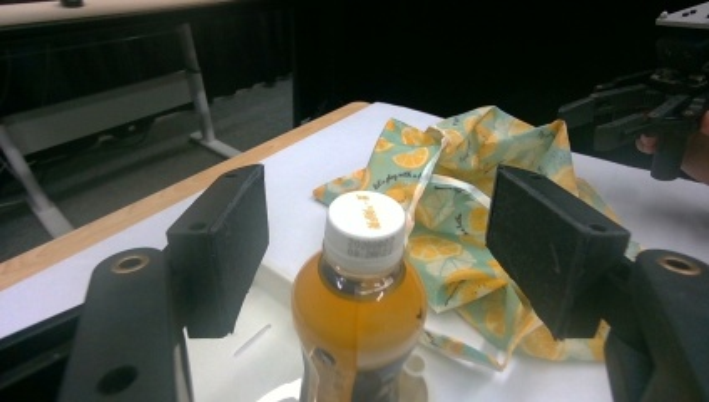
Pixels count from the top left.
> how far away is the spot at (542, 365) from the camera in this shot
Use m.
0.27
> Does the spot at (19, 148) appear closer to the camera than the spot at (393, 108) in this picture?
Nope.
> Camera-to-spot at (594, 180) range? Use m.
0.48
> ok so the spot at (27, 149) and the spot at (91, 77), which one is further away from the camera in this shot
spot at (91, 77)
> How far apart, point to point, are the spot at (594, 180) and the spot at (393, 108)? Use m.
0.35
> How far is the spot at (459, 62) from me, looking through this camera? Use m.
1.24
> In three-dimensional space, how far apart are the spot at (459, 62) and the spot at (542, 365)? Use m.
1.17
